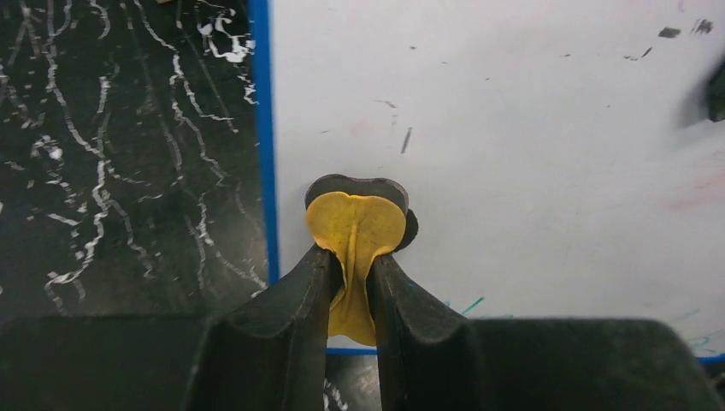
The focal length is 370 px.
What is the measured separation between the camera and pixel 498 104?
0.12 meters

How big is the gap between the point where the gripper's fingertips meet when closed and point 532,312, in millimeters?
104

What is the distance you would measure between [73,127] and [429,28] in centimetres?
24.5

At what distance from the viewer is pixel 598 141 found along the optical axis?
134 mm

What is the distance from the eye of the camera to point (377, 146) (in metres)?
0.13

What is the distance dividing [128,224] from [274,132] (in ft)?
0.52

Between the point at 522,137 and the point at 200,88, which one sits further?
the point at 200,88

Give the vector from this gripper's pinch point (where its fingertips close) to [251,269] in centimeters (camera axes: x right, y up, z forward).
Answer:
(-6.3, -2.0, 8.3)

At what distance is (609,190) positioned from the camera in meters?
0.15

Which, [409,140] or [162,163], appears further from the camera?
[162,163]

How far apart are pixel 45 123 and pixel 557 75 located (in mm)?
295

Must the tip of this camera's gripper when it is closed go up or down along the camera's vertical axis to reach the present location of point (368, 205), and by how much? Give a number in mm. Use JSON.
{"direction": "up", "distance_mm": 19}

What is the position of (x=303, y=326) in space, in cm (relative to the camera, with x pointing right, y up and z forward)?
(-1.1, -2.4, 7.5)

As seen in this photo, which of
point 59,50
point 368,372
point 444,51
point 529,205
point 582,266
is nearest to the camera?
point 444,51

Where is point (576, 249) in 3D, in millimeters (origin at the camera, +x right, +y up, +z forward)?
(98, -18, 163)

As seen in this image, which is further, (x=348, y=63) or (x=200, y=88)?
(x=200, y=88)

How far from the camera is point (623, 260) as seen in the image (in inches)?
6.62

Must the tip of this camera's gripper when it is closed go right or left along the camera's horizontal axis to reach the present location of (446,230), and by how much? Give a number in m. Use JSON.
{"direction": "right", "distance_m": 0.040}

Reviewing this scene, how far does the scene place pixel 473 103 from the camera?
125 mm

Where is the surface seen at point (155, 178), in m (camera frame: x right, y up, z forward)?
(-0.131, 0.020, 0.239)

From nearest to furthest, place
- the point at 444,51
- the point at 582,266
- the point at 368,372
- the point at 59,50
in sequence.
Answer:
the point at 444,51 → the point at 582,266 → the point at 368,372 → the point at 59,50

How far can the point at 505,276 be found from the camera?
0.17 metres

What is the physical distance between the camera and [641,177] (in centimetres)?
14.3

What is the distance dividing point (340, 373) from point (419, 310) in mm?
162

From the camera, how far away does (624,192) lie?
14.7 centimetres

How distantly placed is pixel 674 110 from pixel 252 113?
0.23 m

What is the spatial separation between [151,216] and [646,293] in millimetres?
281
